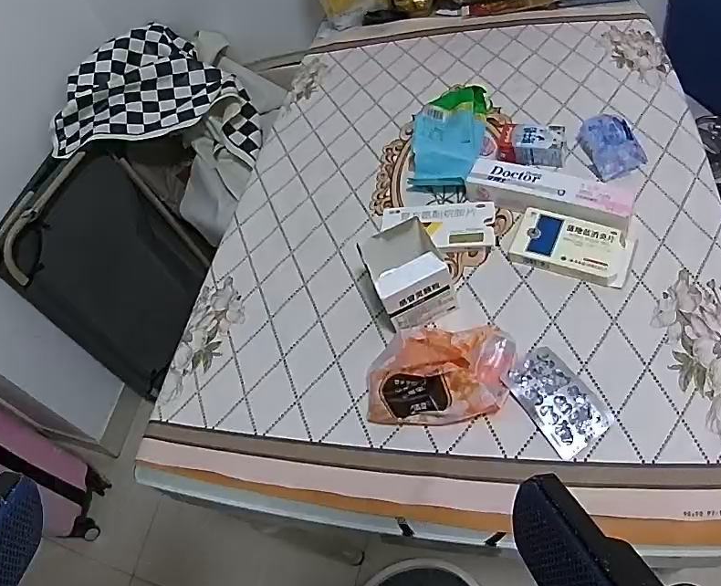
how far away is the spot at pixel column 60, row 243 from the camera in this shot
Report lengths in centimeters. 114.5cm
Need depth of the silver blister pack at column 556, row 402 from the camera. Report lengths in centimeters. 50.2cm
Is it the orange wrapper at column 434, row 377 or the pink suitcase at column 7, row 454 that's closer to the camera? The orange wrapper
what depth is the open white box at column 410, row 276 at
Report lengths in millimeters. 549mm
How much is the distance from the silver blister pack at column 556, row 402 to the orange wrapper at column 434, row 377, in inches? 4.7in
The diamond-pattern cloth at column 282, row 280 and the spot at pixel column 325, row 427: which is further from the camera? The diamond-pattern cloth at column 282, row 280
